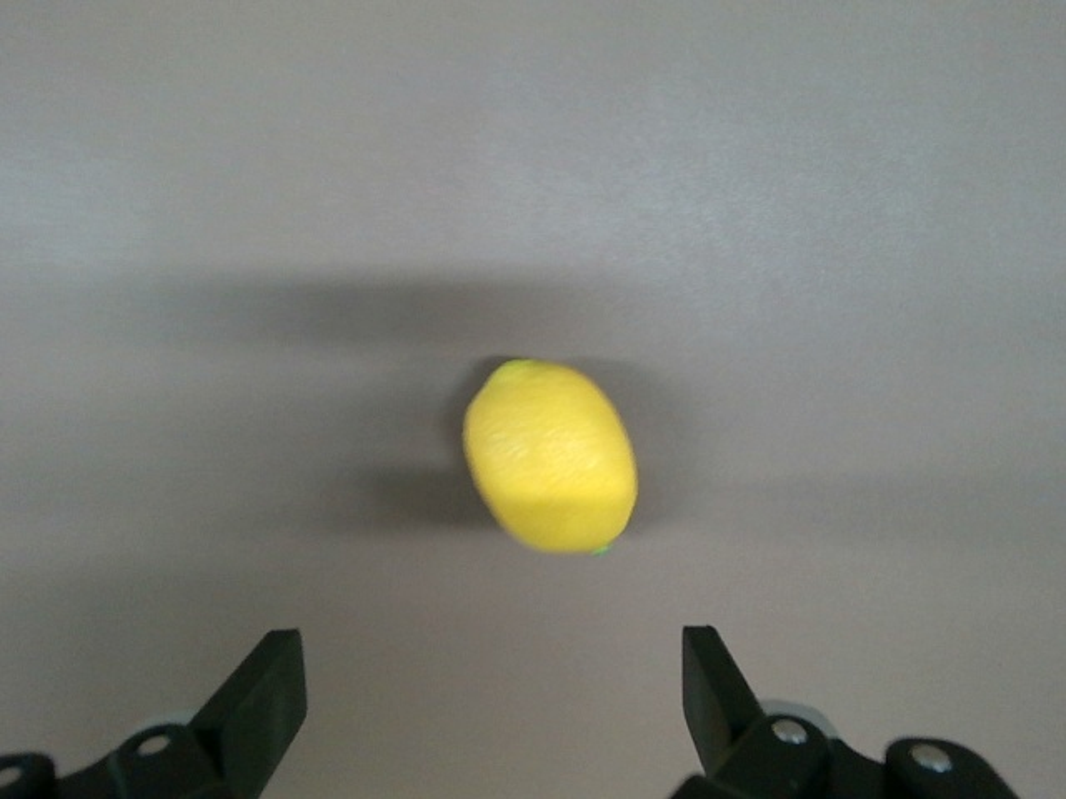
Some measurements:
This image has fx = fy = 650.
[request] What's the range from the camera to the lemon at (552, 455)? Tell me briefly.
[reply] Roughly 24.2 centimetres.
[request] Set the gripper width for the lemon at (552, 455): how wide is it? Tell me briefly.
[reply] I'd estimate 6.8 centimetres.
